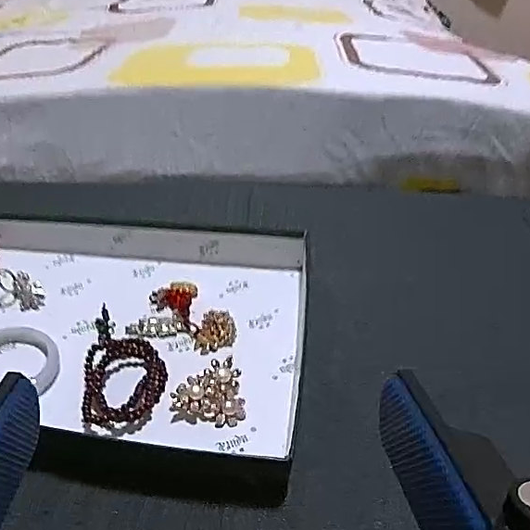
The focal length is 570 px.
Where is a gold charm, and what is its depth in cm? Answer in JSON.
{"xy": [208, 397], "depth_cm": 33.3}
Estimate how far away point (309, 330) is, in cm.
39.7
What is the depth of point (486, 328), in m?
0.385
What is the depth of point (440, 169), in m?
0.607
